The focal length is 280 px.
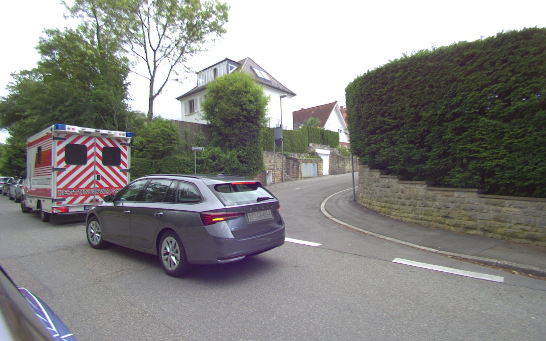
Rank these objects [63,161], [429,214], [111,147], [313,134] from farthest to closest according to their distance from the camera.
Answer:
[313,134] > [111,147] > [63,161] > [429,214]

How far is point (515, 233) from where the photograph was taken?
5.48 metres

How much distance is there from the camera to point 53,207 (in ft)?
26.4

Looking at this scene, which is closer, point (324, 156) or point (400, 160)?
point (400, 160)

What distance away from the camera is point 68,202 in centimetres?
832

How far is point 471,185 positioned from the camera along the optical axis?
247 inches

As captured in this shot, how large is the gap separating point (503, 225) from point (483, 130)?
192 centimetres

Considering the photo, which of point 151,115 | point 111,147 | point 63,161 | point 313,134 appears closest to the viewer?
point 63,161

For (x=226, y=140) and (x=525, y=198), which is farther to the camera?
(x=226, y=140)

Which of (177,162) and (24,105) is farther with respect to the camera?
(24,105)

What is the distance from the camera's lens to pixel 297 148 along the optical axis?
26177mm

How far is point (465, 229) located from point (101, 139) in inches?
405

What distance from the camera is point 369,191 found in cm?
966

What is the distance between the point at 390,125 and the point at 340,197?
4.88 metres

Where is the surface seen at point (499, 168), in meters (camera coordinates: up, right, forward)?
(0.02, 4.71, 5.81)

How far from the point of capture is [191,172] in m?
17.3

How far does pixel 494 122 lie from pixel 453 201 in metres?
1.87

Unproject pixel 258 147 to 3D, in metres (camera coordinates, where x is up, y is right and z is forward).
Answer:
(1.43, -0.74, 19.39)

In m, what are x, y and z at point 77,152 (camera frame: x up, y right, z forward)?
(0.68, -7.85, 11.62)

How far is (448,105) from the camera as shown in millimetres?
6437

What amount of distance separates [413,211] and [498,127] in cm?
277

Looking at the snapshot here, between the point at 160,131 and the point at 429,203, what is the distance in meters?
14.4

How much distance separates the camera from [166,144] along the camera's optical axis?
16.7m
